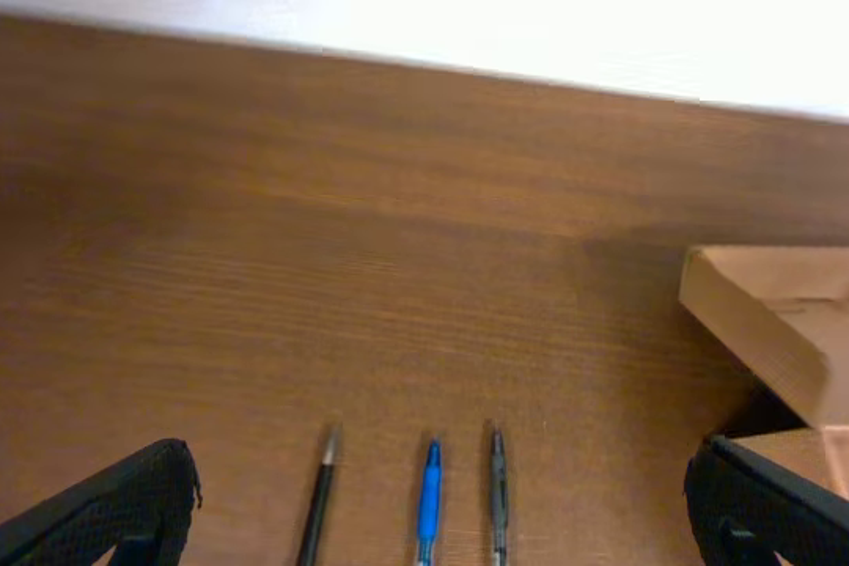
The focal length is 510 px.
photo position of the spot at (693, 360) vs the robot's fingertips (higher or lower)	Higher.
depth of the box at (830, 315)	36.5 centimeters.
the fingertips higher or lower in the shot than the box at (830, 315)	Lower.
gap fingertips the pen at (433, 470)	22.8 centimeters.
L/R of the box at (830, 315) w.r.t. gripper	Right.
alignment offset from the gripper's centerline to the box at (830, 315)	Right 27.5 centimeters, down 10.9 centimeters.
